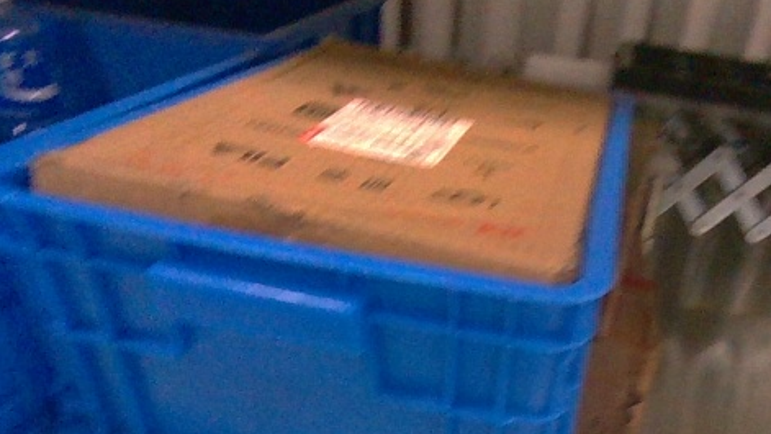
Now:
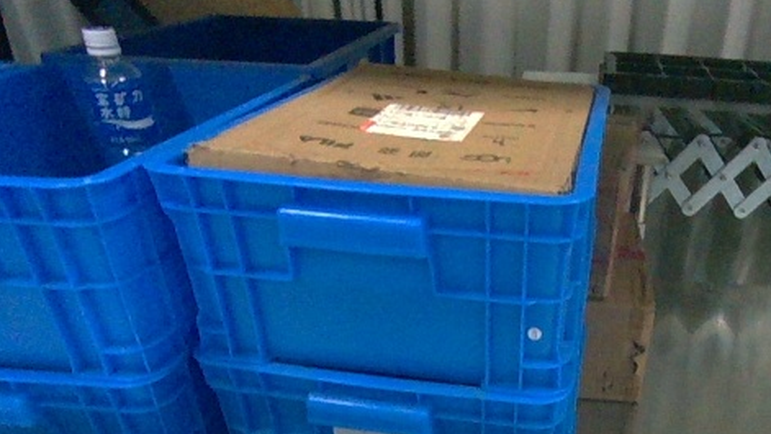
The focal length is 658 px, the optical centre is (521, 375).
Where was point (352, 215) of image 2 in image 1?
[258, 286]
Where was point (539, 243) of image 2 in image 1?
[526, 345]
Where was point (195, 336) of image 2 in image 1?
[52, 408]
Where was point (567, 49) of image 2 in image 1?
[579, 33]
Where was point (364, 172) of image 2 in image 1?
[281, 220]
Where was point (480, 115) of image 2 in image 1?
[467, 126]
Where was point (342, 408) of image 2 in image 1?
out of view
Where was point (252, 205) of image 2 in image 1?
[120, 253]
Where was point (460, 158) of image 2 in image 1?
[429, 195]
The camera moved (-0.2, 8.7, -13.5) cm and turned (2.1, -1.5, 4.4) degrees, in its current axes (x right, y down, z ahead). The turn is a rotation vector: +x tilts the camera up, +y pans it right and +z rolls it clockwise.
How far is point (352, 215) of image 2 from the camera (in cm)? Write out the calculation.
Match in image 1: (258, 286)
Lens distortion: small
Without the rotation = (258, 286) rotated by (-2.1, 1.5, -4.4) degrees = (274, 331)
Disparity in y = 331 - 215 = 116 px
Pixels from centre = 331 - 375 = -44 px
Depth = (focal length · move down - pixels from centre · move ahead) / disparity = (658 · 8.7 - (-44) · (-13.5)) / 116 = (5724.6 - 594) / 116 = 5130.6 / 116 = 44.2 cm
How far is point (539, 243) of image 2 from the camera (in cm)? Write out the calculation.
Match in image 1: (526, 345)
Lens distortion: small
Without the rotation = (526, 345) rotated by (-2.1, 1.5, -4.4) degrees = (542, 368)
Disparity in y = 368 - 243 = 125 px
Pixels from centre = 368 - 375 = -7 px
Depth = (focal length · move down - pixels from centre · move ahead) / disparity = (658 · 8.7 - (-7) · (-13.5)) / 125 = (5724.6 - 94.5) / 125 = 5630.1 / 125 = 45.0 cm
